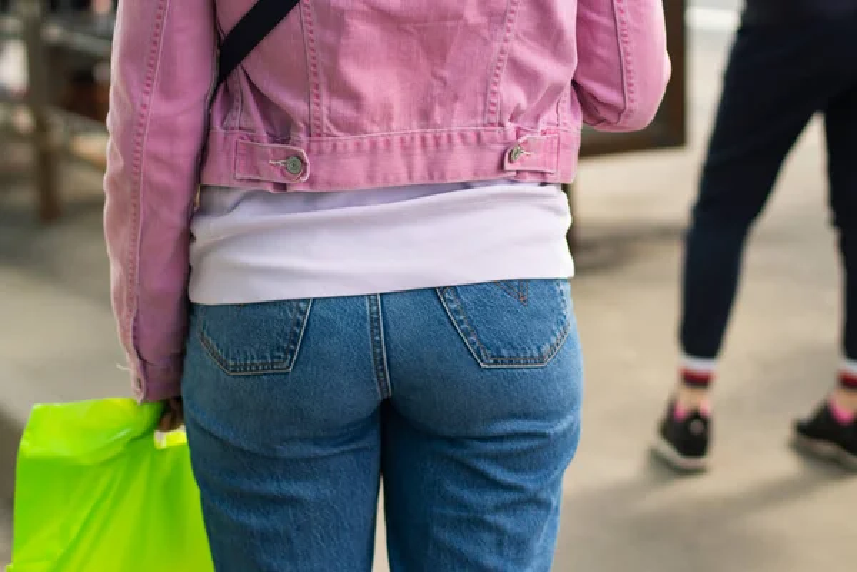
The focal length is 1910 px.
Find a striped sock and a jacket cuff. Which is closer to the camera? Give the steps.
Striped sock: at (693, 386), depth ≈ 333.2 cm
Jacket cuff: at (156, 379), depth ≈ 204.8 cm
Compare the depths: 204.8 < 333.2
Closer to the camera: jacket cuff
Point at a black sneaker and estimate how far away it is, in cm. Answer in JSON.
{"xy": [684, 441], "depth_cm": 337.0}
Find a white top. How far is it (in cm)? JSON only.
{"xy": [376, 240], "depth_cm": 179.6}
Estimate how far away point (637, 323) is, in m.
4.285
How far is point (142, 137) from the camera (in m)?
1.843
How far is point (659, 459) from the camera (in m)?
3.445
